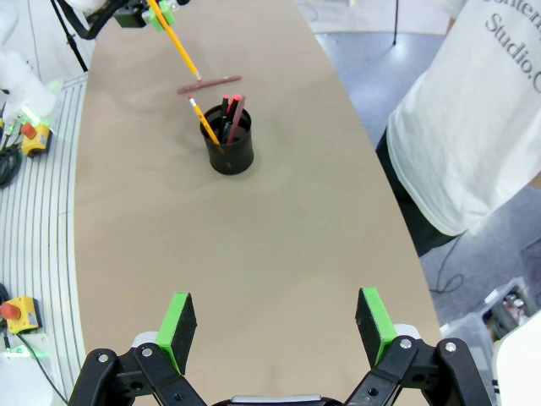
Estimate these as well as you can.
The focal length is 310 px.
the holder at pixel (x=230, y=146) camera range (centimetres):
46.7
the red pen at pixel (x=234, y=128) depth from viewpoint (centimetres):
48.1
farther of point (x=428, y=242) and point (x=336, y=324):
point (x=428, y=242)
sensor-to-point (x=105, y=80) distance (centimetres):
64.4
point (x=265, y=227) camera range (centimetres):
51.3
depth reading for point (x=117, y=238) (centimetres):
49.9
distance from camera to point (x=503, y=91) (centimetres):
35.6
